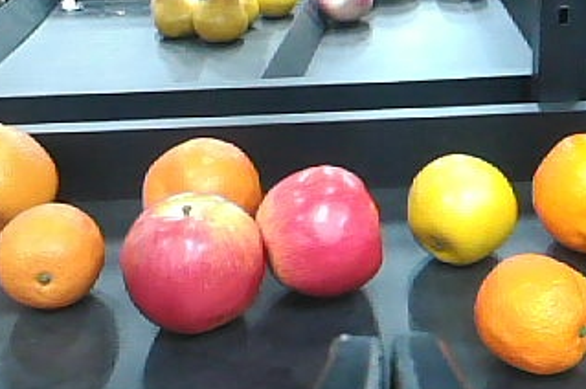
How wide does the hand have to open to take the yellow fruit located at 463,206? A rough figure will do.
0.08 m
